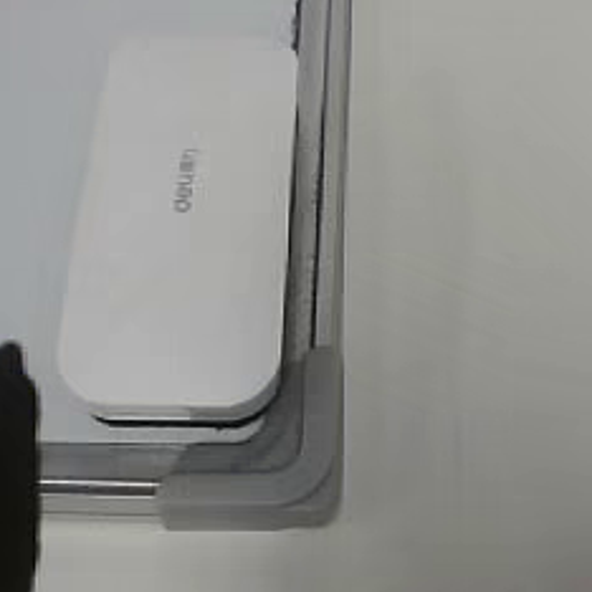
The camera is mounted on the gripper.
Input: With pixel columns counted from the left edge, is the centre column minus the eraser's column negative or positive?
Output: positive
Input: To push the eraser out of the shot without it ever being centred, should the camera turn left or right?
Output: right
